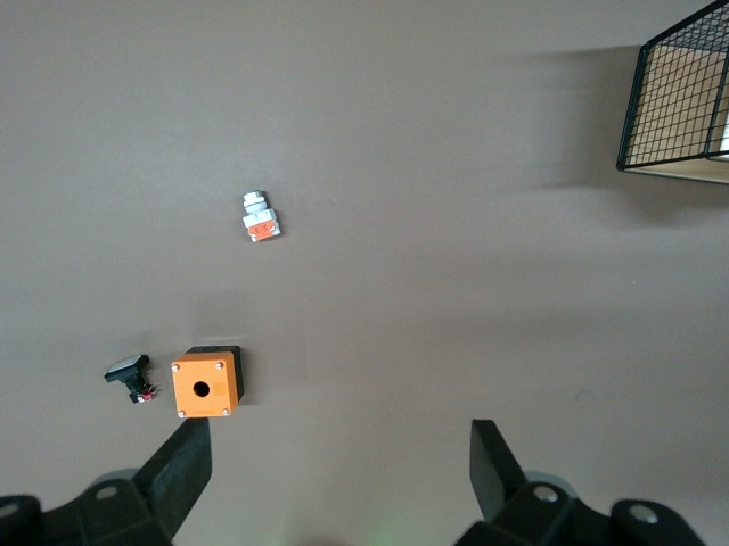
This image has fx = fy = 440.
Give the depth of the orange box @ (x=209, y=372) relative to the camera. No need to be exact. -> 22in
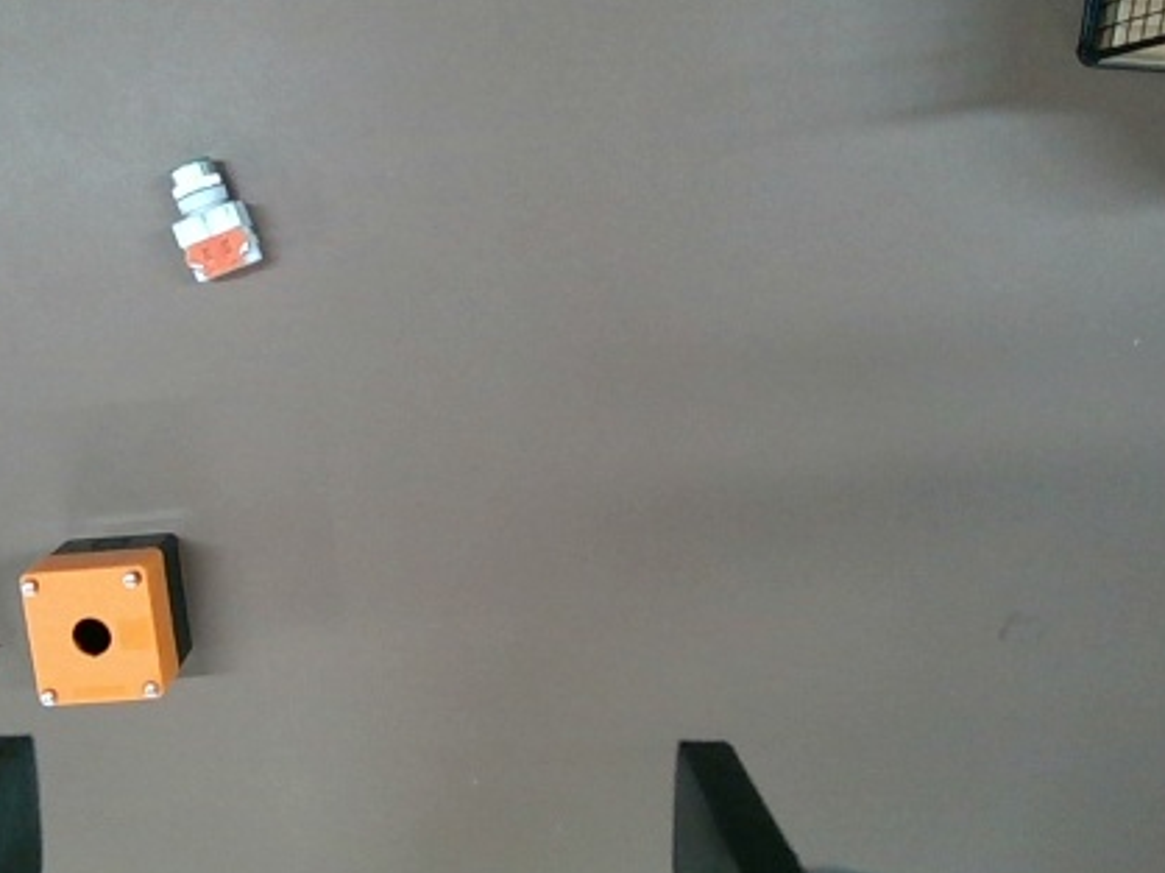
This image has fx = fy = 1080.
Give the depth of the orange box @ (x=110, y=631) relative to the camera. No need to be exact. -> 23in
